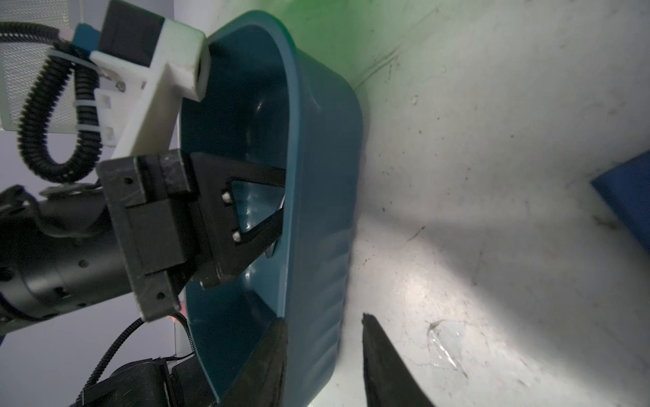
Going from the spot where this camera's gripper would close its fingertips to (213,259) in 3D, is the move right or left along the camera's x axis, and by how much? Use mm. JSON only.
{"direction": "left", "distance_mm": 57}

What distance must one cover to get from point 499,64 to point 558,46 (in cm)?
1.7

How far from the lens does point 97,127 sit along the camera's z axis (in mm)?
122

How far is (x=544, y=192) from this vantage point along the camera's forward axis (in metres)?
0.088

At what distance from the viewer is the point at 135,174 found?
0.092m

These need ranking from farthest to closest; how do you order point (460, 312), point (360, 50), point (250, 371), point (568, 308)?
point (360, 50)
point (460, 312)
point (568, 308)
point (250, 371)

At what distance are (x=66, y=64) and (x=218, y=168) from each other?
93mm

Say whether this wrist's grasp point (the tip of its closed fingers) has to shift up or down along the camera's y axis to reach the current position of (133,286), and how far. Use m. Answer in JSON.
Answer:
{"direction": "up", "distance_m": 0.018}

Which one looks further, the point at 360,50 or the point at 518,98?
the point at 360,50

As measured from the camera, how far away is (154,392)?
0.244 m

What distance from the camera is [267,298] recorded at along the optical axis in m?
0.236

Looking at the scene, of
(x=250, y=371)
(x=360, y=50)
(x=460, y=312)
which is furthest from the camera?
(x=360, y=50)

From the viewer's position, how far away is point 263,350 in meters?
0.073

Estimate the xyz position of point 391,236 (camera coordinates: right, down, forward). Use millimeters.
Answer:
(42, 22, 136)

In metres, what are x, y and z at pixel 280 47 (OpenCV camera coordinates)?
(-0.017, -0.059, 0.095)

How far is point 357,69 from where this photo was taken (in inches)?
5.62

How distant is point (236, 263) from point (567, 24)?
0.552ft

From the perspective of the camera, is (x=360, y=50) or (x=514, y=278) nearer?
(x=514, y=278)

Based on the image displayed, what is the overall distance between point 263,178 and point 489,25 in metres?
0.128

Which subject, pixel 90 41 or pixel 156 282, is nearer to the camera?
pixel 156 282

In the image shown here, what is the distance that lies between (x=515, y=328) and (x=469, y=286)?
2.1 centimetres

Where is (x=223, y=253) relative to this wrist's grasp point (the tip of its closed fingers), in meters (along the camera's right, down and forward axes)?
(-0.052, -0.022, 0.028)

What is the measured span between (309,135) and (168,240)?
0.072 m

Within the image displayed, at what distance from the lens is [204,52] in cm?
13.5

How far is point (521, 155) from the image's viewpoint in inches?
3.61

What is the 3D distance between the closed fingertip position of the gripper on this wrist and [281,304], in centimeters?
2.0

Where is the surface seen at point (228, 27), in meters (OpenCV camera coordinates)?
(-0.052, -0.088, 0.127)
